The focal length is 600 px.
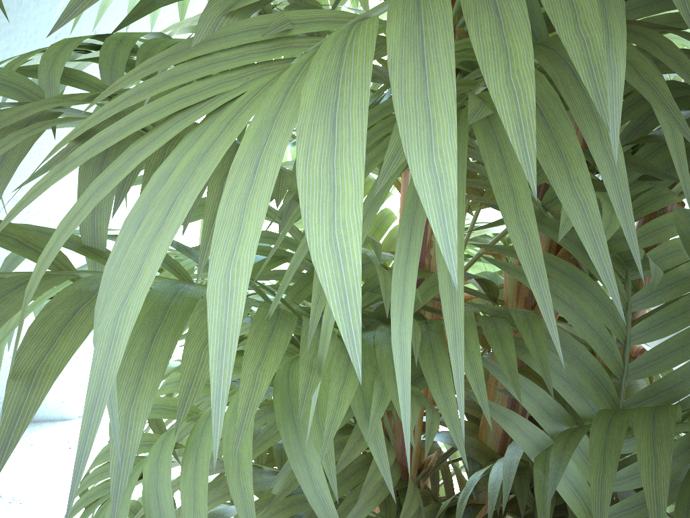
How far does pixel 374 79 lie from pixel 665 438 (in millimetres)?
212

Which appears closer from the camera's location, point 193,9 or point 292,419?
point 292,419

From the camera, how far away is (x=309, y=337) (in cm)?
22

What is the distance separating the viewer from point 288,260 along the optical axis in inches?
13.6

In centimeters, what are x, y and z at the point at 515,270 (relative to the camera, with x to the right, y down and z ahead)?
(9, 1, 32)

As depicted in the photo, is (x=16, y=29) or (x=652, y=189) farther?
(x=16, y=29)

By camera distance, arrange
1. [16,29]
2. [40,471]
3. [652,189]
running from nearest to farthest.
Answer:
[652,189] < [16,29] < [40,471]

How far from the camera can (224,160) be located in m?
0.20

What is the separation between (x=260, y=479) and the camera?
391 millimetres

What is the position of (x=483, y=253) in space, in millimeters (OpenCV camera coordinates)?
(91, -4, 392)

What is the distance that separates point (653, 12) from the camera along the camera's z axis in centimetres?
36

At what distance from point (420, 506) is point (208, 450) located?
197 mm

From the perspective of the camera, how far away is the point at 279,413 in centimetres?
26

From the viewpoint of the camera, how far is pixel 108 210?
23 cm

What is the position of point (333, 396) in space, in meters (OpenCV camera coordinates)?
(0.00, 0.05, 0.24)

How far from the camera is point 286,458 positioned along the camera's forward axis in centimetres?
42

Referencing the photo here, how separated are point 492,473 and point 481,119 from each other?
203mm

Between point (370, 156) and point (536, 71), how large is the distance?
0.07 m

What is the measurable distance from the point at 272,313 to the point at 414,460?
0.72ft

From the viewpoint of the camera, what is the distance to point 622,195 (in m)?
0.19

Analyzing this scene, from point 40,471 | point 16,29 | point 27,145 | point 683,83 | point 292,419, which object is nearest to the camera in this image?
point 27,145

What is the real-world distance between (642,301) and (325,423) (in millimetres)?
200

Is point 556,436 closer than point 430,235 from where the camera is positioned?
Yes
